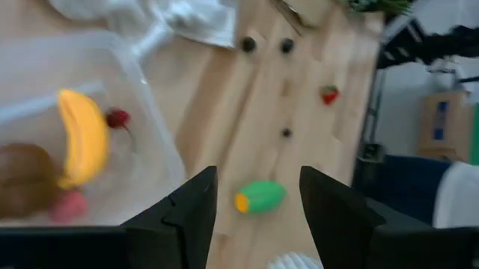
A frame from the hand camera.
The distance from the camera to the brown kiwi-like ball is 0.197 meters.
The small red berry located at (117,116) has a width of 0.024 meters.
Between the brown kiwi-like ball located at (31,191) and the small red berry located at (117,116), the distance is 0.103 meters.
